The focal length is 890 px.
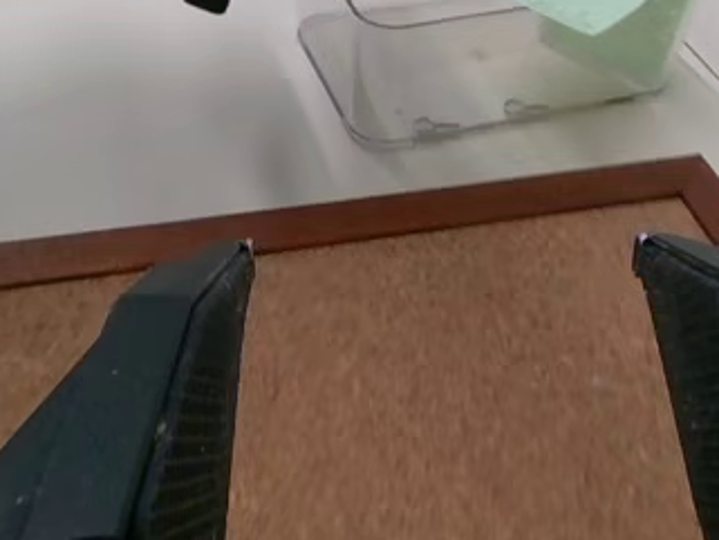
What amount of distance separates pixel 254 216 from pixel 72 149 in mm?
92

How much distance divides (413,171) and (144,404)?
0.908 feet

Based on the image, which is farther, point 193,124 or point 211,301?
point 193,124

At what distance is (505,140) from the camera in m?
0.354

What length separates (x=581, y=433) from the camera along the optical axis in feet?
0.788

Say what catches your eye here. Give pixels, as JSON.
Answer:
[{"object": "clear box", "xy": [393, 77]}]

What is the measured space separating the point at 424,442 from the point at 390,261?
6.7cm

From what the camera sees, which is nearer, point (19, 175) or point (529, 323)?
point (529, 323)

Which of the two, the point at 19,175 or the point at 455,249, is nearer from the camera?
the point at 455,249

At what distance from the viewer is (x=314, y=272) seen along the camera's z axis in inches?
10.97

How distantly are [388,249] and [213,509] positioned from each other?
21.2cm

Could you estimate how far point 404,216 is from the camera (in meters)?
0.296

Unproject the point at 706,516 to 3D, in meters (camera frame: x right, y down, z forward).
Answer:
(0.034, 0.024, 0.088)

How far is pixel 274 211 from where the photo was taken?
29.7 cm

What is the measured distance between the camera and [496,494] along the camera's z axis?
22.7 centimetres

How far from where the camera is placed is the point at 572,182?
309 millimetres

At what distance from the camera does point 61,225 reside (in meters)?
0.310

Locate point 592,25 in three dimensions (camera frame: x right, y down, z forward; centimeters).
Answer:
(8.6, -9.0, 31.8)
